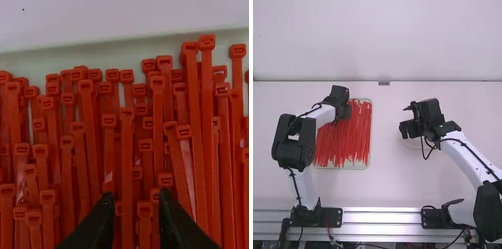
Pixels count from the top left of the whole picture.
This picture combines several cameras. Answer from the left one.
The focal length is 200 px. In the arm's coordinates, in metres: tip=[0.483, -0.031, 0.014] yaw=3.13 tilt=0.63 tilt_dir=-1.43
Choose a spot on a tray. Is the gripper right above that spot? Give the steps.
Tray: pixel (96, 52)
Going straight down, the gripper lands at: (142, 190)
Offset right in the picture: about -0.030 m
Offset up in the picture: about 0.091 m
Picture right, in the arm's axes = (cos(yaw), sin(yaw)) = (cos(3.13), sin(3.13)) = (-1.000, 0.012)
Picture up, in the arm's axes = (-sin(yaw), cos(yaw)) = (-0.012, -1.000)
Move = offset right * picture right + offset up * picture up = -0.030 * (-1.000, 0.012) + 0.091 * (-0.012, -1.000) = (0.029, -0.091) m
Target = tip + move = (0.483, -0.031) + (0.029, -0.091) = (0.512, -0.122) m
Length of the move = sqrt(0.029^2 + (-0.091)^2) = 0.096 m
Lined up (within 0.02 m)? 0.096 >= 0.02, so no
